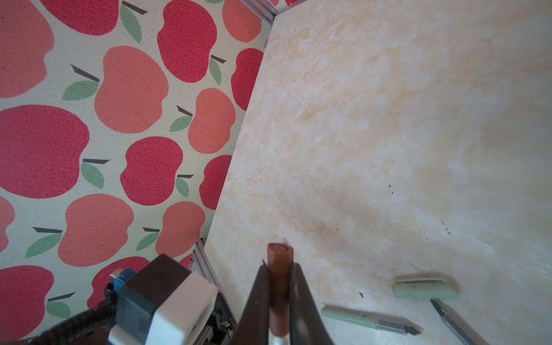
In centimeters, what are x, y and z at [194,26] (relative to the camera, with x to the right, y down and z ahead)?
(-22.5, -34.3, 51.5)

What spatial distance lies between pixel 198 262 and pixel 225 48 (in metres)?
0.631

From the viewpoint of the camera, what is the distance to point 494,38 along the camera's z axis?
0.675 ft

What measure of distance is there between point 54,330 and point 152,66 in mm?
530

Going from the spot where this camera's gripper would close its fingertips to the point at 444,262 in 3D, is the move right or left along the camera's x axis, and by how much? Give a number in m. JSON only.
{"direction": "right", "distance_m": 0.174}

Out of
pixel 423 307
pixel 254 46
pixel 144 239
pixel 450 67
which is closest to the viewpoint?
pixel 423 307

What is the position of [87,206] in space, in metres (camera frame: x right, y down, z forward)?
(-0.464, 0.097, 0.467)

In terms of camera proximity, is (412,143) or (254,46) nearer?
(412,143)

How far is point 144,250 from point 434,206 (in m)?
0.703

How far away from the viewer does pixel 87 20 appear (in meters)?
0.397

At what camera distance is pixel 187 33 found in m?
0.508

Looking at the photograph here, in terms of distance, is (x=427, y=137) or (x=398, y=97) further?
(x=398, y=97)

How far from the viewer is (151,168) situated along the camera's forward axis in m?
0.528

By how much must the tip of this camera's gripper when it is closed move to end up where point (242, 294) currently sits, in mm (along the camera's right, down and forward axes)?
(-80, 224, 337)

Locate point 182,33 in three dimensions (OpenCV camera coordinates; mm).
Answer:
(-250, -318, 502)

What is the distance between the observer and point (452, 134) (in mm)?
216

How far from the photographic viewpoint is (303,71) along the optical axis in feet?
1.408

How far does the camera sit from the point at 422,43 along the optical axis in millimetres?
258

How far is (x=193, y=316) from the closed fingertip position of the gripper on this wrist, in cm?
5.3

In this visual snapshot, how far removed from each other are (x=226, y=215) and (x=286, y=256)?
0.496m

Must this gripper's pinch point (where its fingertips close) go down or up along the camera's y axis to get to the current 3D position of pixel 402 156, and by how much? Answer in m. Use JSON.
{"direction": "up", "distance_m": 0.059}

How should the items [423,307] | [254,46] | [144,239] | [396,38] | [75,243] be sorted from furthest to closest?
[254,46] > [144,239] > [75,243] > [396,38] > [423,307]

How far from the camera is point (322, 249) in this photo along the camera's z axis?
30.7 cm

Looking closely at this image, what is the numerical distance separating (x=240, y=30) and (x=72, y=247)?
702 millimetres

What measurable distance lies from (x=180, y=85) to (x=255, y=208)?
14.67 inches

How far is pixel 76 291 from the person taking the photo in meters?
0.498

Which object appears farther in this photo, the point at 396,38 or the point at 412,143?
the point at 396,38
